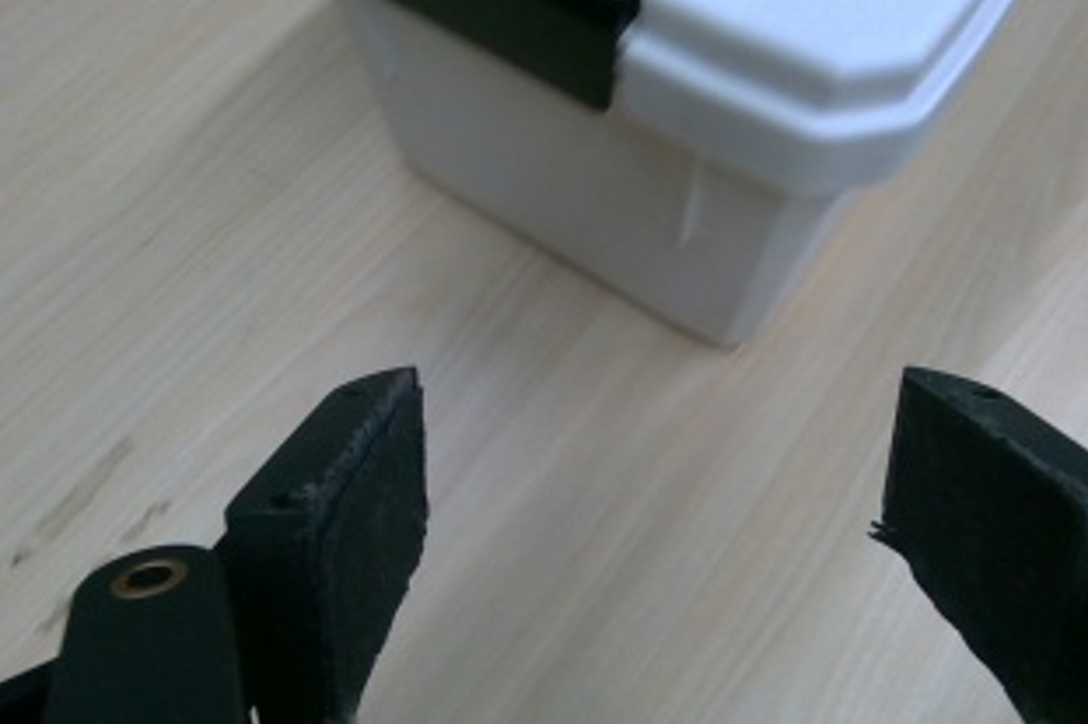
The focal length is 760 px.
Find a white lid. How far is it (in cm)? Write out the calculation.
Location: (799, 47)
Edges: (620, 71), (963, 71)
Span in pixels = 963 − 620 = 343 px
True span ≈ 6.5 cm
Depth = focal length × true span / span in pixels = 760 × 6.5 / 343 = 14.4 cm
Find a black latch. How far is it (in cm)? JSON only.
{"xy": [537, 1], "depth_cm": 14.9}
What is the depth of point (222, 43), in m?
0.325
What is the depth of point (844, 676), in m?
0.231
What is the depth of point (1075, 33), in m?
0.327
